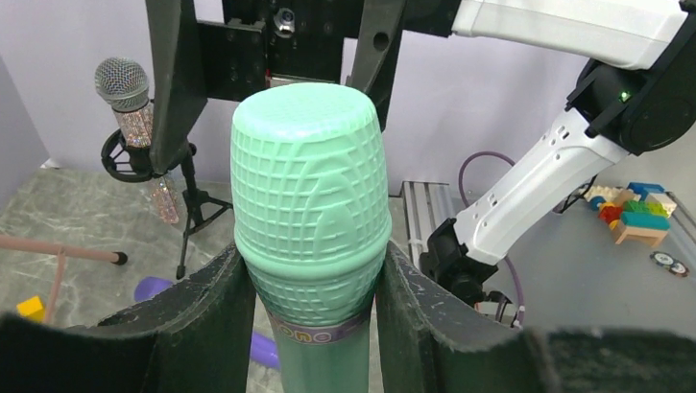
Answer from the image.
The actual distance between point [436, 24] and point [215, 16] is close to 17.5 inches.
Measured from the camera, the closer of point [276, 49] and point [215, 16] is point [276, 49].
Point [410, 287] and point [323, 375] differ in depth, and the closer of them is point [410, 287].
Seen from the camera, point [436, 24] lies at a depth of 12.0 inches.
